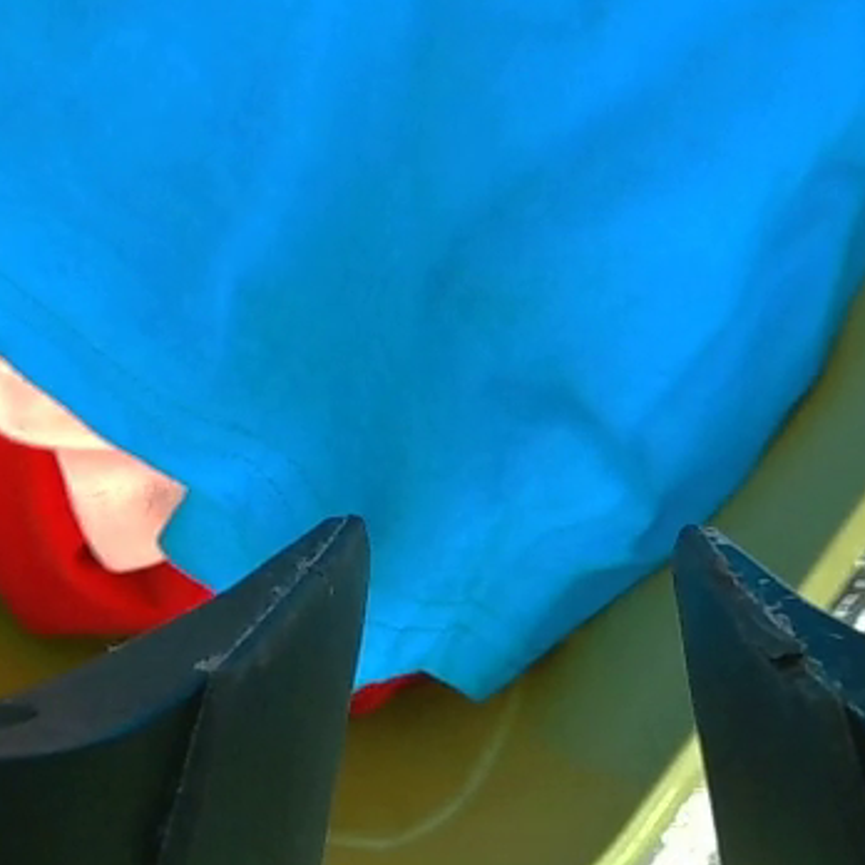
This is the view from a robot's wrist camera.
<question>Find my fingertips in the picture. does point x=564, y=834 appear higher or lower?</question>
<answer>Lower</answer>
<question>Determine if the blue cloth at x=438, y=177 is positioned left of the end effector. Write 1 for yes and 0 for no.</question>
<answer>1</answer>
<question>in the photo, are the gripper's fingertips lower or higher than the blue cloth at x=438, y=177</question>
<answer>Lower</answer>
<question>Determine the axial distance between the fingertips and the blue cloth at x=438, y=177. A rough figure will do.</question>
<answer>Approximately 7 centimeters</answer>
